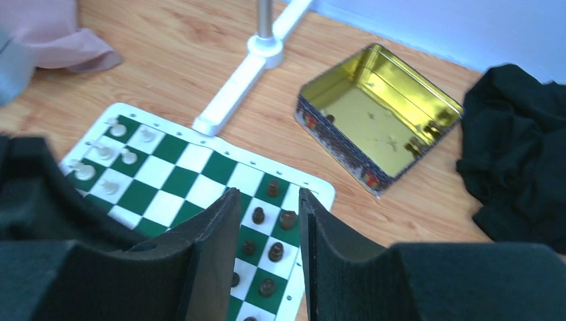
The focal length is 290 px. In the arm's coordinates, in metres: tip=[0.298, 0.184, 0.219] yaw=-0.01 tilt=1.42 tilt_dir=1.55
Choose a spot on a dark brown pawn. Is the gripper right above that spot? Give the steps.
Dark brown pawn: at (275, 251)
Spot straight below the gripper: (258, 271)
Offset right in the image ~ 0.018 m
Offset up in the image ~ 0.017 m
Image right, in the arm's axes = (cos(yaw), sin(yaw)) = (cos(-0.01), sin(-0.01)) = (1.000, -0.010)
Image up, in the arm's axes = (-sin(yaw), cos(yaw)) = (0.010, 1.000)
Move = offset right * image right + offset up * image up = 0.018 * (1.000, -0.010) + 0.017 * (0.010, 1.000) = (0.018, 0.017) m
Goal = tip + move = (0.298, 0.184) + (0.018, 0.017) = (0.316, 0.201) m
Distance to move = sqrt(0.018**2 + 0.017**2) = 0.025 m
Lined up (within 0.02 m)? 0.025 >= 0.02, so no
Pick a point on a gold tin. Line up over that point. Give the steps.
Gold tin: at (376, 113)
Spot straight below the gripper: (258, 271)
Offset right in the image ~ 0.169 m
Offset up in the image ~ 0.229 m
Image right, in the arm's axes = (cos(yaw), sin(yaw)) = (cos(-0.01), sin(-0.01)) = (1.000, -0.010)
Image up, in the arm's axes = (-sin(yaw), cos(yaw)) = (0.010, 1.000)
Move = offset right * image right + offset up * image up = 0.169 * (1.000, -0.010) + 0.229 * (0.010, 1.000) = (0.171, 0.227) m
Goal = tip + move = (0.298, 0.184) + (0.171, 0.227) = (0.469, 0.411) m
Distance to move = sqrt(0.171**2 + 0.227**2) = 0.284 m
Lined up to begin with (within 0.02 m)? 0.284 >= 0.02, so no
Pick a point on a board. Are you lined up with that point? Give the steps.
Board: at (187, 167)
Spot straight below the gripper: (258, 271)
Offset right in the image ~ -0.096 m
Offset up in the image ~ 0.123 m
Image right, in the arm's axes = (cos(yaw), sin(yaw)) = (cos(-0.01), sin(-0.01)) = (1.000, -0.010)
Image up, in the arm's axes = (-sin(yaw), cos(yaw)) = (0.010, 1.000)
Move = offset right * image right + offset up * image up = -0.096 * (1.000, -0.010) + 0.123 * (0.010, 1.000) = (-0.095, 0.124) m
Goal = tip + move = (0.298, 0.184) + (-0.095, 0.124) = (0.203, 0.308) m
Distance to move = sqrt((-0.095)**2 + 0.124**2) = 0.156 m
Lined up (within 0.02 m)? 0.156 >= 0.02, so no
